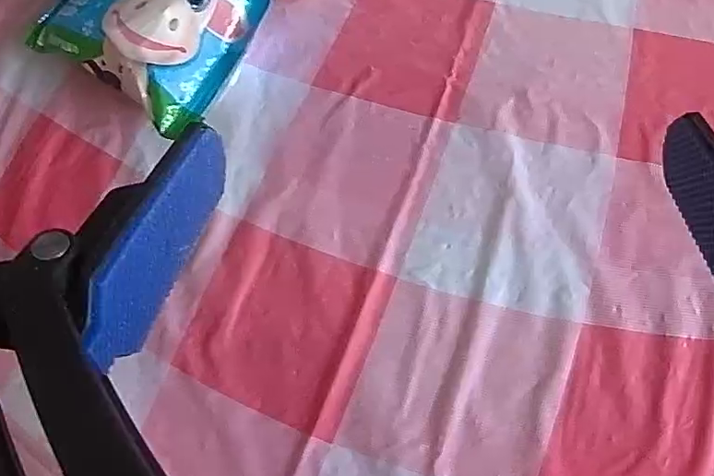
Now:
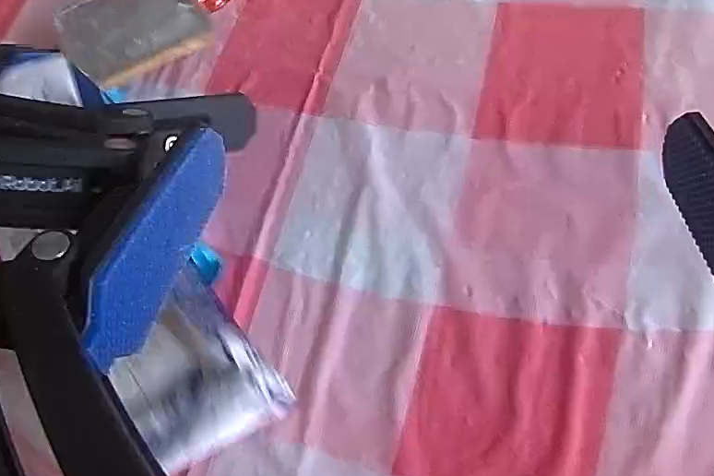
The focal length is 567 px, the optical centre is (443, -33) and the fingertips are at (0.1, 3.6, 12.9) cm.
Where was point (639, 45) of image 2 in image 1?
out of view
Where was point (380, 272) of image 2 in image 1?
[526, 288]
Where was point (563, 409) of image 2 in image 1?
[703, 422]
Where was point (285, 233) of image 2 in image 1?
[417, 245]
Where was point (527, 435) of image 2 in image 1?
[669, 450]
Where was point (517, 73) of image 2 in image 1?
[656, 98]
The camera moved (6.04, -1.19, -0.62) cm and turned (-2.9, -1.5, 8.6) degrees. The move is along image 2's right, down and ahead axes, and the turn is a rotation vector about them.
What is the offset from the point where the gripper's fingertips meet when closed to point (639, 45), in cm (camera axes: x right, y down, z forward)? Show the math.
Match in image 1: out of view, so can't triangulate
Depth by eye: about 19.0 cm
Right of the camera: about 6.9 cm
Down from the camera: about 2.8 cm
Offset = (right, down, depth) - fingertips = (6.9, 2.8, 19.0) - (0.1, 3.6, 12.9) = (6.8, -0.8, 6.1) cm
Between the fingers? no
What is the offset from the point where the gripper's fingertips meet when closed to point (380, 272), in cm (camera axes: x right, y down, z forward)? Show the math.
Match in image 1: (526, 288)
Lens distortion: too large to triangulate
Depth by eye: about 15.4 cm
Right of the camera: about -1.9 cm
Down from the camera: about 9.3 cm
Offset = (right, down, depth) - fingertips = (-1.9, 9.3, 15.4) - (0.1, 3.6, 12.9) = (-2.0, 5.7, 2.5) cm
Between the fingers? no
